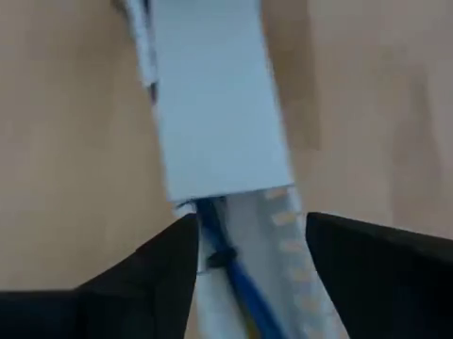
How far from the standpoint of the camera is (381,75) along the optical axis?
21.4cm

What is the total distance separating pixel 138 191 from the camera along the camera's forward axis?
165mm

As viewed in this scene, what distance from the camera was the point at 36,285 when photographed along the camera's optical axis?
14.5 centimetres

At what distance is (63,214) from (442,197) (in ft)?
0.744

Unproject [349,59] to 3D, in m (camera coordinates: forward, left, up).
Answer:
(0.213, -0.086, 0.077)

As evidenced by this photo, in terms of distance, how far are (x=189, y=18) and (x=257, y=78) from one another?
0.045 metres

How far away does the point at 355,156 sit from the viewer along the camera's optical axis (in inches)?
7.58

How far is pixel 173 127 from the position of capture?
5.38 inches

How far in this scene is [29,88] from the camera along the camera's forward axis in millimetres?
169

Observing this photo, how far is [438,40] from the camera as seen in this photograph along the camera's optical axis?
0.765 ft

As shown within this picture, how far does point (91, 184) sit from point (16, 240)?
0.044 metres

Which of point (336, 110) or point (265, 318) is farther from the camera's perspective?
point (336, 110)

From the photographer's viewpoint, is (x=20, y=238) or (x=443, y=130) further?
(x=443, y=130)

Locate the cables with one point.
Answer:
(231, 268)

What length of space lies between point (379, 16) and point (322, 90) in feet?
0.282

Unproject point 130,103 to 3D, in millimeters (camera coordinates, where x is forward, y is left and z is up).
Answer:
(177, 55, 38)

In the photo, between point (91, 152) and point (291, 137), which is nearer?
point (91, 152)

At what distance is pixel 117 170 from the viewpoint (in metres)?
0.166
